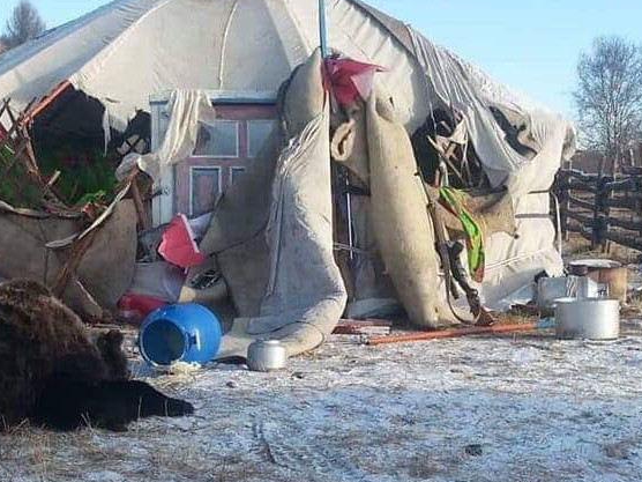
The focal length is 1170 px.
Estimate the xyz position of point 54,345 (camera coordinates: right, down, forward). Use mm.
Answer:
(-1009, 394, 4389)

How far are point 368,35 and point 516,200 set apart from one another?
1807 millimetres

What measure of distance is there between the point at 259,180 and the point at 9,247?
5.69ft

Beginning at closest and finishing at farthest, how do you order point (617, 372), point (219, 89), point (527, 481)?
point (527, 481) < point (617, 372) < point (219, 89)

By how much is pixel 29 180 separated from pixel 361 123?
7.46 ft

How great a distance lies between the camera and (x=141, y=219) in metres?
7.60

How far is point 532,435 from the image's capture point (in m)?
4.26

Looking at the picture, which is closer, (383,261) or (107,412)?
(107,412)

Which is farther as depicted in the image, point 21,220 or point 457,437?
point 21,220

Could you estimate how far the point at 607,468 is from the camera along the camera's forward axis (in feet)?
12.6

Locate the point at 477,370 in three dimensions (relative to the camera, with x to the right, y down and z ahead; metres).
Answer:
(0.75, 0.62, 5.67)

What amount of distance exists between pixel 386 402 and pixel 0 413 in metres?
1.58

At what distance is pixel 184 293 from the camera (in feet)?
23.5

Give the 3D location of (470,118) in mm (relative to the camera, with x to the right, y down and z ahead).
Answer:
(1095, -898, 8661)

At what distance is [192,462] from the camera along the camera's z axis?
3.81m

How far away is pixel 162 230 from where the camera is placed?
24.7 ft

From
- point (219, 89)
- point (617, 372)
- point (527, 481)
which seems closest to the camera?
point (527, 481)

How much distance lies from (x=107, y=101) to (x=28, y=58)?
2.77ft

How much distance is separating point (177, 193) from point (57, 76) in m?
1.43

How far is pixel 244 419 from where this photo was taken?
449 centimetres

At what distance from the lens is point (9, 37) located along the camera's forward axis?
34140mm

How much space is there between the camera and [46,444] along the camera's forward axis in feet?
13.2

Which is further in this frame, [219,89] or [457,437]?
[219,89]
